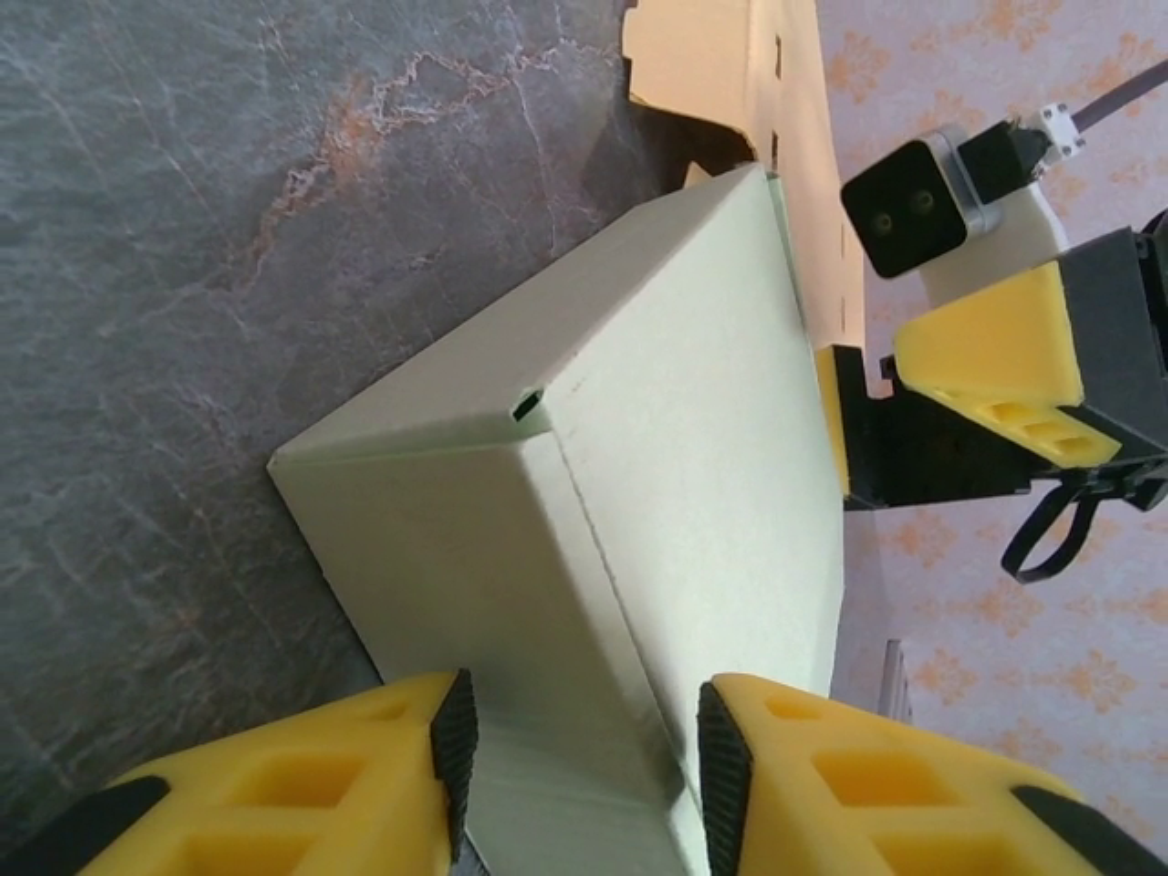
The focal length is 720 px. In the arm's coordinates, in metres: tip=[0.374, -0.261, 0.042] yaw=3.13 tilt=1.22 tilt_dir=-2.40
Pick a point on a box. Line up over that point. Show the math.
Box: pixel (577, 506)
Going straight down, the gripper lands at: (584, 705)
Error right in the picture ≈ -0.015 m
Error up in the picture ≈ 0.023 m
Picture right, in the arm's axes = (cos(yaw), sin(yaw)) = (cos(3.13), sin(3.13)) = (-1.000, 0.012)
Picture up, in the arm's axes = (-sin(yaw), cos(yaw)) = (-0.012, -1.000)
Move = error right × picture right + error up × picture up = -0.015 × (-1.000, 0.012) + 0.023 × (-0.012, -1.000) = (0.015, -0.023) m
New position = tip + move = (0.374, -0.261) + (0.015, -0.023) = (0.389, -0.284) m
Length of the move = √(0.015² + (-0.023)²) = 0.027 m
Lined up before moving (within 0.02 m)? 0.027 ≥ 0.02, so no
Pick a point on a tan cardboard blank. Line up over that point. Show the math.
Tan cardboard blank: pixel (736, 64)
Going straight down, the gripper lands at: (584, 705)
Error right in the picture ≈ 0.104 m
Error up in the picture ≈ 0.180 m
Picture right, in the arm's axes = (cos(yaw), sin(yaw)) = (cos(3.13), sin(3.13)) = (-1.000, 0.012)
Picture up, in the arm's axes = (-sin(yaw), cos(yaw)) = (-0.012, -1.000)
Move = error right × picture right + error up × picture up = 0.104 × (-1.000, 0.012) + 0.180 × (-0.012, -1.000) = (-0.106, -0.179) m
New position = tip + move = (0.374, -0.261) + (-0.106, -0.179) = (0.268, -0.440) m
Length of the move = √((-0.106)² + (-0.179)²) = 0.208 m
Lined up before moving (within 0.02 m)? 0.208 ≥ 0.02, so no
